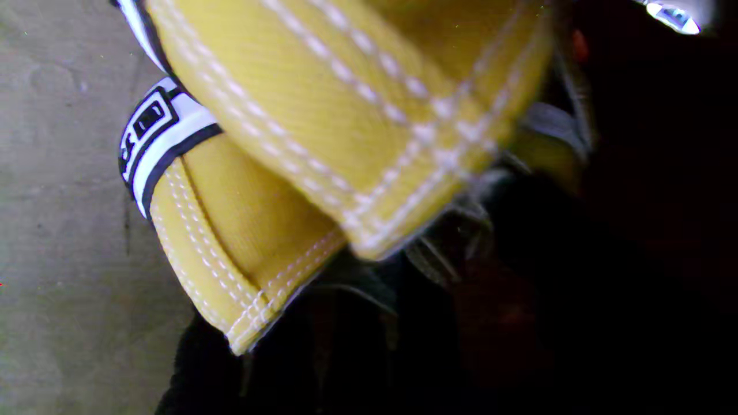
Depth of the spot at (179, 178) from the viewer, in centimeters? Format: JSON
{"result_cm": 7.8}
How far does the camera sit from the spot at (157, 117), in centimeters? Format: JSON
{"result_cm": 8.3}
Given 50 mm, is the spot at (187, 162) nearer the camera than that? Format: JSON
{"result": false}
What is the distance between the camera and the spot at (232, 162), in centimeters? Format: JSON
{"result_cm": 7.6}
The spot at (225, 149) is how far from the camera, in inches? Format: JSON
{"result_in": 3.0}
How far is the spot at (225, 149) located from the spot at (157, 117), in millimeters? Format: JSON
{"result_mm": 24}
